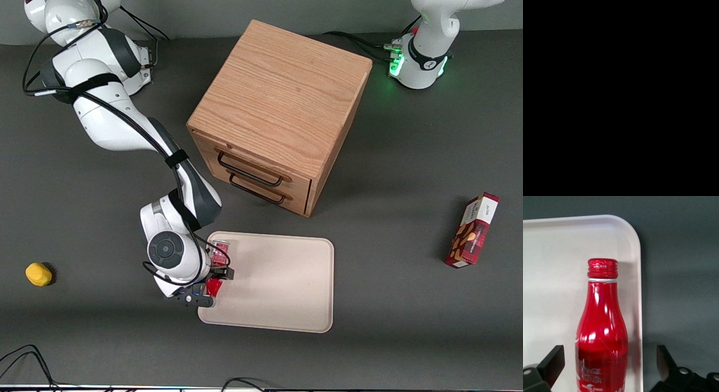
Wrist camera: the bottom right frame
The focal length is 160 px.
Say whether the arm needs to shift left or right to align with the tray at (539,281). Confirmed: left.
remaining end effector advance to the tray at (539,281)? Approx. 0.04 metres.
